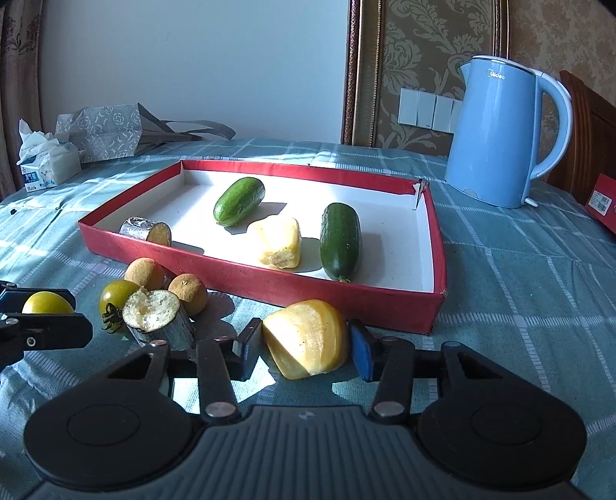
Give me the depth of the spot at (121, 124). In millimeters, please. That's 470 millimeters.
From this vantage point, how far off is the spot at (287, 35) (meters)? The spot at (287, 35) sits about 0.56 meters away.
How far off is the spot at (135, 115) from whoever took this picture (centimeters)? Somewhere near 46 centimeters.
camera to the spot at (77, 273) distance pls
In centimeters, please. The camera is 20 centimeters from the spot at (77, 273).
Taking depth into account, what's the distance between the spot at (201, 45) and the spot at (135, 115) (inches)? That's roughly 13 inches.
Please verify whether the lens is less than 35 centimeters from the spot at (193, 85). No
